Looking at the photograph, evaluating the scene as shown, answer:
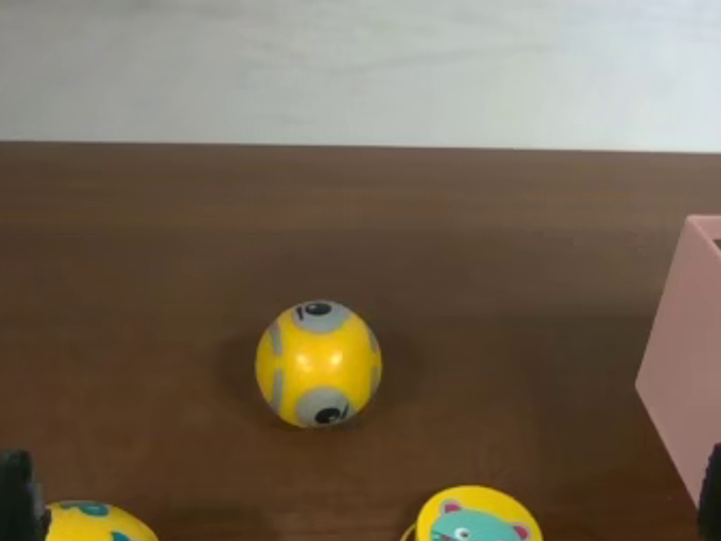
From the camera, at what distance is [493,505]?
11.41 inches

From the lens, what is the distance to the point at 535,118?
0.61 m

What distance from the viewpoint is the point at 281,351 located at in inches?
12.28

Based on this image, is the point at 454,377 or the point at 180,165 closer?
the point at 454,377

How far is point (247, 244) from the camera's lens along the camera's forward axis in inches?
18.65

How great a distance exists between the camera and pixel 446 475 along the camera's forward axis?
315 mm

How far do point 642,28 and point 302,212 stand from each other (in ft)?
1.08

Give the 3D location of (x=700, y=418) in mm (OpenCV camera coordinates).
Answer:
(146, 63, 296)

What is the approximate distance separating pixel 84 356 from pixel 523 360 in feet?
0.78

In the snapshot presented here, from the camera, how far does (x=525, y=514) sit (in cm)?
28.6

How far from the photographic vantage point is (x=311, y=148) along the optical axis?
0.61 metres

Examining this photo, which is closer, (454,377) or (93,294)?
(454,377)

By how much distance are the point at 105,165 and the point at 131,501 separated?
345mm

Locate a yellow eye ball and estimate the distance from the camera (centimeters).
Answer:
(317, 364), 30.8 centimeters

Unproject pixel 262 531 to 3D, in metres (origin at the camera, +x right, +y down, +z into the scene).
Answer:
(-0.040, 0.106, 0.288)

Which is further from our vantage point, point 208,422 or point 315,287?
point 315,287

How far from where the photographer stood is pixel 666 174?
59.4 centimetres

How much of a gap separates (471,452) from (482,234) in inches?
8.13

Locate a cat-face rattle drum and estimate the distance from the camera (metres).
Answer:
[478, 539], 0.275 metres
